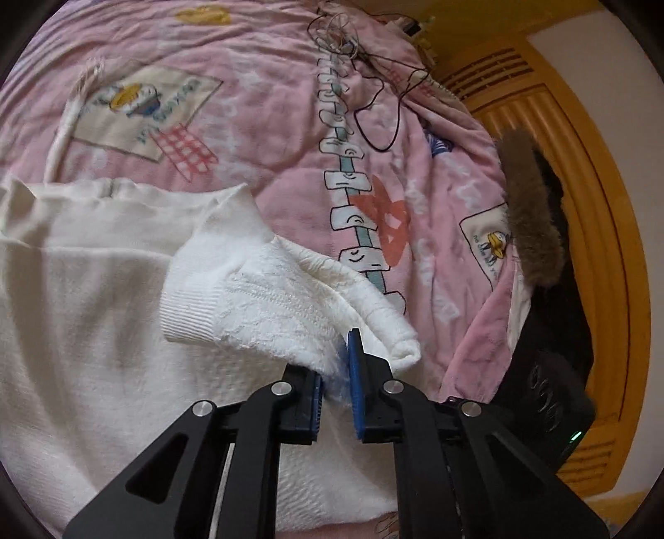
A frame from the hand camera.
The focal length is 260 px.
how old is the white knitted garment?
Can't tell from the photo

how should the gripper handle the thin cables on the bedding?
Lift gently, don't yank or snag them

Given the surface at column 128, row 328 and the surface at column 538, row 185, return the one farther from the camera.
The surface at column 538, row 185

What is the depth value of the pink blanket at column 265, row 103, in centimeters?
Approx. 29.9 centimetres

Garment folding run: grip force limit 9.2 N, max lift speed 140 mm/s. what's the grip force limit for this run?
9.2 N

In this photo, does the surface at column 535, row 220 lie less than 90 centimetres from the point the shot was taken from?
Yes

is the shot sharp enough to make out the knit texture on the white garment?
Yes, the knit is visible

